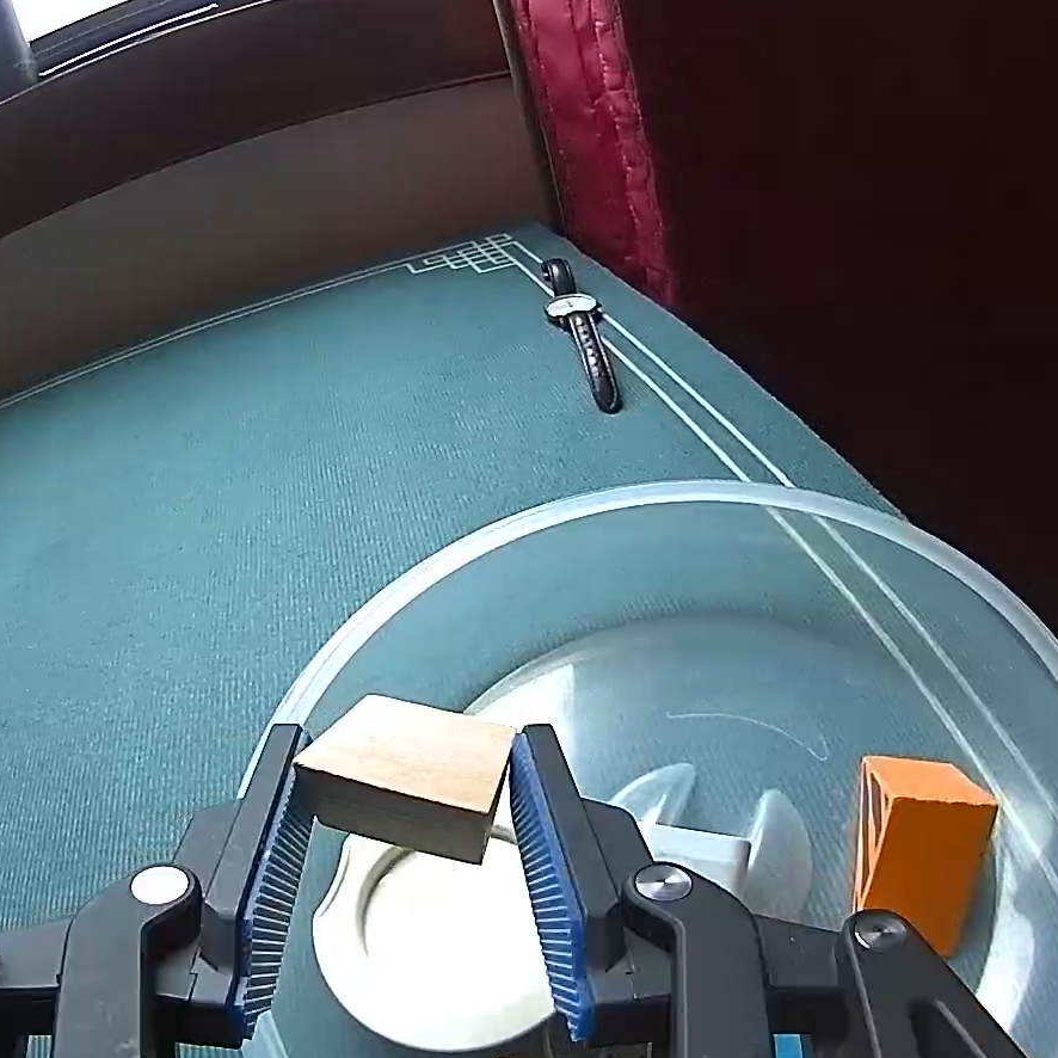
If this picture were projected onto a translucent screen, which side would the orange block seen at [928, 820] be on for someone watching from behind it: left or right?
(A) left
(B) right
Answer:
A
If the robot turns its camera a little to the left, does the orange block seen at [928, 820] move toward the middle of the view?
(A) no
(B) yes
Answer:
A
